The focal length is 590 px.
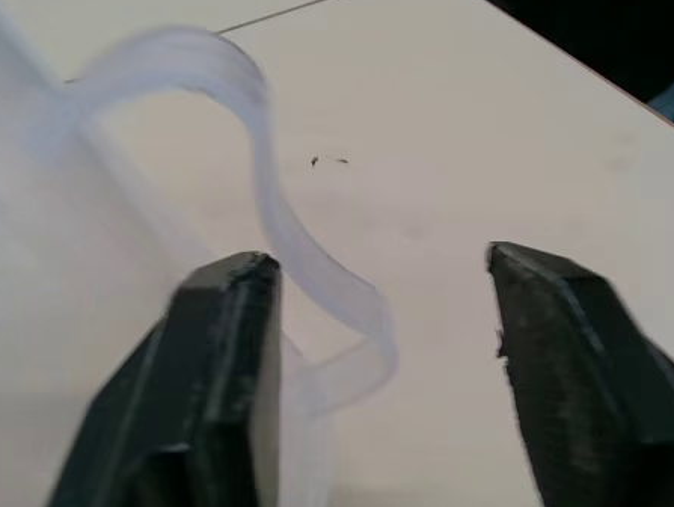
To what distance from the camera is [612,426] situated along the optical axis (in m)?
0.057

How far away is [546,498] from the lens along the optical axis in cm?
7.3

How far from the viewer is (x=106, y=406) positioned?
0.061 meters

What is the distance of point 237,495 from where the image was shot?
0.060m

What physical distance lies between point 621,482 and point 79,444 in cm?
5.4

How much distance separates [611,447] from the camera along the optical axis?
0.058m

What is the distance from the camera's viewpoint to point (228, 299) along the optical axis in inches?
2.73

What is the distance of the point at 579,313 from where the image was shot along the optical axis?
0.066m

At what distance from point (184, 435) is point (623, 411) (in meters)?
0.042

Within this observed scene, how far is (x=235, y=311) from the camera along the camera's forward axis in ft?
0.223

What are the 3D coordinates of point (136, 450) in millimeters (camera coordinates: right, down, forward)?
(-19, 18, 55)

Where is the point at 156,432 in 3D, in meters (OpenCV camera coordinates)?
(-0.017, 0.017, 0.056)

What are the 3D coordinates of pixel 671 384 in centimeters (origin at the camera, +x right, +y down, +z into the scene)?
(3.5, 1.4, 6.0)

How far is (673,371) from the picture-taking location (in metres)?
0.061
